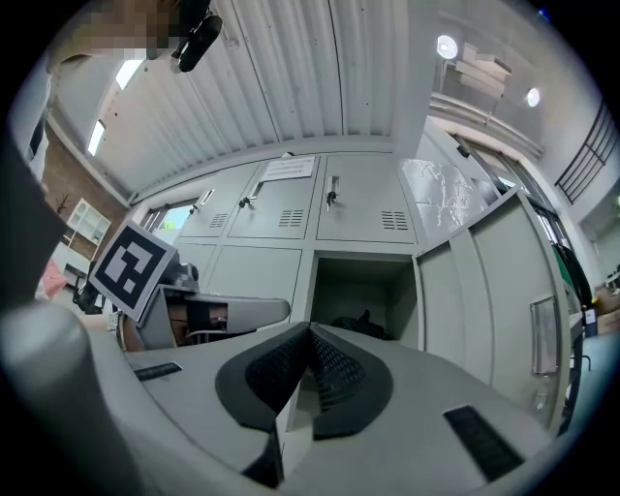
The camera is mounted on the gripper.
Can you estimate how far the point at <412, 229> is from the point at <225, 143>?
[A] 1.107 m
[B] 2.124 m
[B] 2.124 m
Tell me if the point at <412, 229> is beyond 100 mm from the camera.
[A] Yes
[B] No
[A] Yes
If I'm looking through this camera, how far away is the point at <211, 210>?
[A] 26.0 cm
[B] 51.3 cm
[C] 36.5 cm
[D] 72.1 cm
[B] 51.3 cm
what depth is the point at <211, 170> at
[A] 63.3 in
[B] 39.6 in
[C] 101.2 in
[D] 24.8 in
[A] 63.3 in
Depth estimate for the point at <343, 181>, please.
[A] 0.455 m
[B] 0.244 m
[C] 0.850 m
[A] 0.455 m
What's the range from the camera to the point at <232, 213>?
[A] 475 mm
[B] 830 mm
[A] 475 mm
